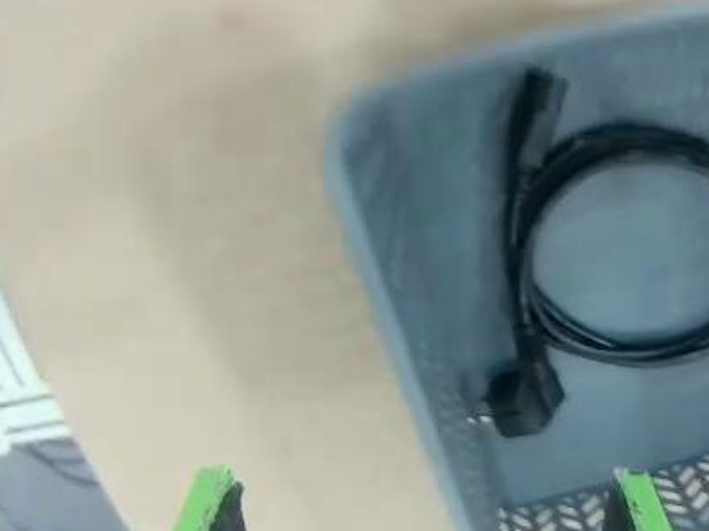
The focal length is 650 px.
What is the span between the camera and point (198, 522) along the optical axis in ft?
0.378

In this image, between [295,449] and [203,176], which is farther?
[295,449]

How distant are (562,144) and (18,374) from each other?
0.525 meters

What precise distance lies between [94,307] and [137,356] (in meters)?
0.039

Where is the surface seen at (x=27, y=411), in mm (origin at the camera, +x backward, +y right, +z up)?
(-581, -328, -138)

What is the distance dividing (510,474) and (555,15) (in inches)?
10.72

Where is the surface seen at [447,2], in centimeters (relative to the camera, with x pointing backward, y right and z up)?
(-29.2, 4.2, 12.6)

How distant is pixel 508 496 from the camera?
1.292 ft

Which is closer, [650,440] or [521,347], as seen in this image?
[521,347]

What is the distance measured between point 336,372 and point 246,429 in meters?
0.073

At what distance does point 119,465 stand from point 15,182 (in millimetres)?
199

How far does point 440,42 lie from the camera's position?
29.9cm

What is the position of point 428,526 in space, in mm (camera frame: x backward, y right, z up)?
(-416, 47, -177)

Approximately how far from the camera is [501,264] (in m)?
0.335

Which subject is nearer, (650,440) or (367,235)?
(367,235)

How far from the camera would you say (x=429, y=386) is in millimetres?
249

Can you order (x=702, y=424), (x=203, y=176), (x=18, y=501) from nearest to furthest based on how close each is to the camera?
(x=203, y=176) → (x=702, y=424) → (x=18, y=501)

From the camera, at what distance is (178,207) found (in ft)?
1.118

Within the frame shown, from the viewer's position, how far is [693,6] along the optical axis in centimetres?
17.0

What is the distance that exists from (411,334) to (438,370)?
0.052m

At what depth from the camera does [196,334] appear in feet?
1.213

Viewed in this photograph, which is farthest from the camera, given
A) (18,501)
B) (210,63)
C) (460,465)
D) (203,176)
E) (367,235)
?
(18,501)

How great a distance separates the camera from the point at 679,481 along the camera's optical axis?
1.199ft
